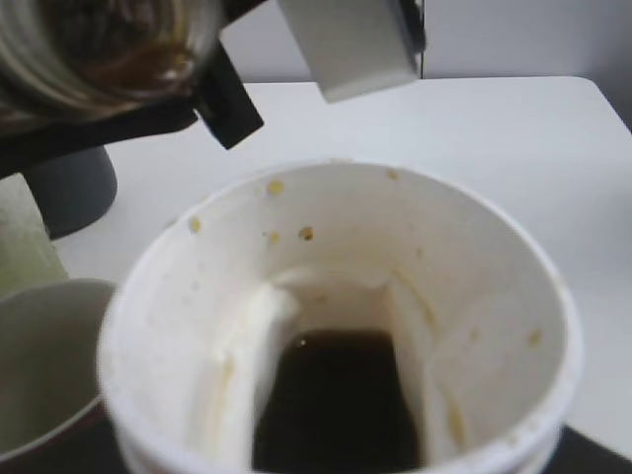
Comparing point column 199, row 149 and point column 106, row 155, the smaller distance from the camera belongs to point column 106, row 155.
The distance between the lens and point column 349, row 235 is 0.10 m.
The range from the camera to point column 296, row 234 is 0.10 m.
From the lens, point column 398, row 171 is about 0.09 m away.
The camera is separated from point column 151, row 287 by 0.08 m.
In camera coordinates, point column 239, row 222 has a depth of 0.10 m.
